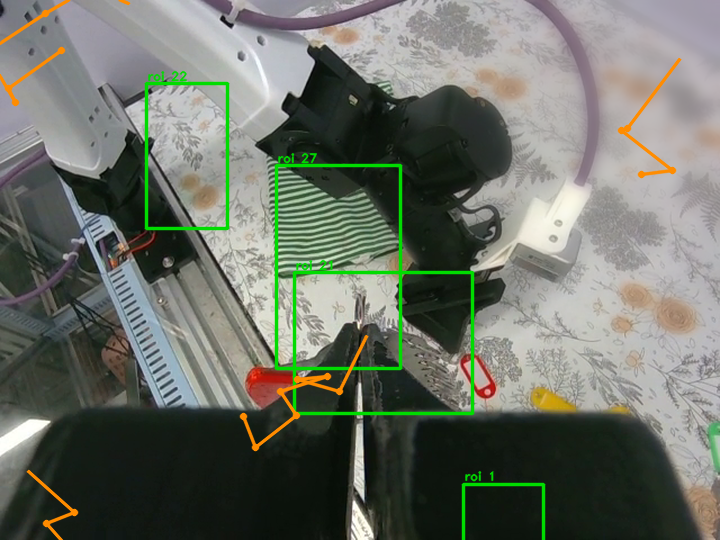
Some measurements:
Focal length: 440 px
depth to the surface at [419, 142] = 28.2 cm
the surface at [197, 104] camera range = 68.1 cm
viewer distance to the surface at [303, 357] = 48.4 cm
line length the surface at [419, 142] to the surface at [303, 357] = 28.6 cm
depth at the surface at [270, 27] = 27.1 cm
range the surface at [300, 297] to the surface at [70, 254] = 32.1 cm
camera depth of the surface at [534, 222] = 31.4 cm
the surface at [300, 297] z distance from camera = 51.5 cm
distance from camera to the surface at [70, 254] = 57.2 cm
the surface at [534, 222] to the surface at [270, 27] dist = 21.9 cm
